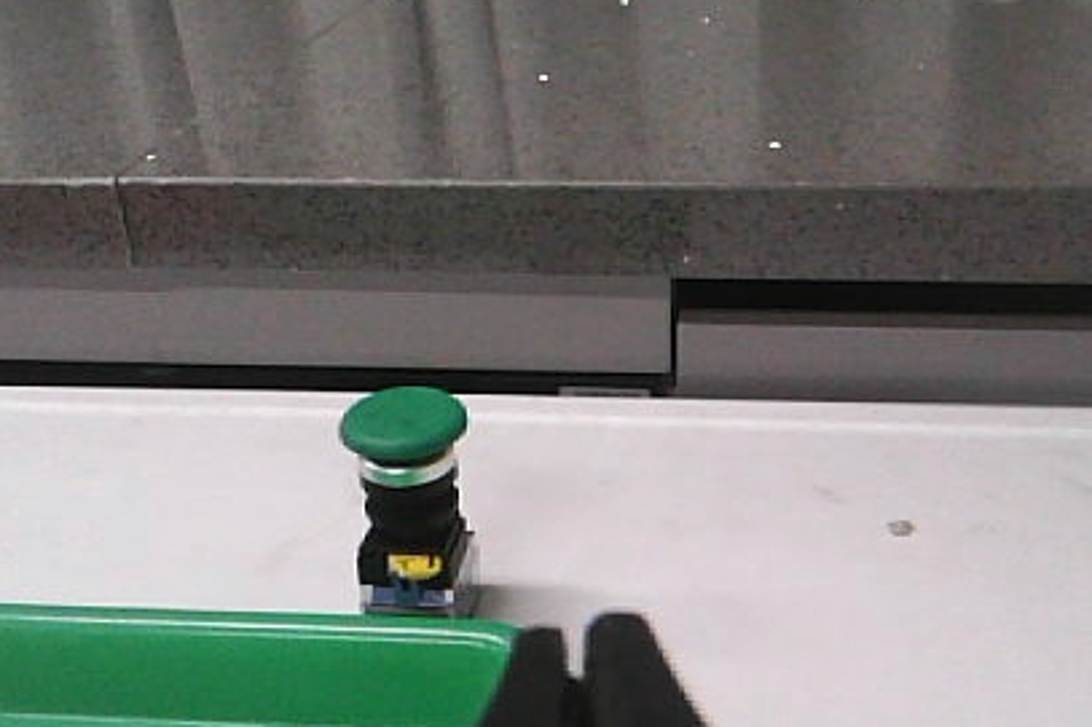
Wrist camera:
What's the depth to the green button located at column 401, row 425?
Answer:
The green button located at column 401, row 425 has a depth from the camera of 38.6cm.
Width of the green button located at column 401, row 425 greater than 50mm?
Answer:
No.
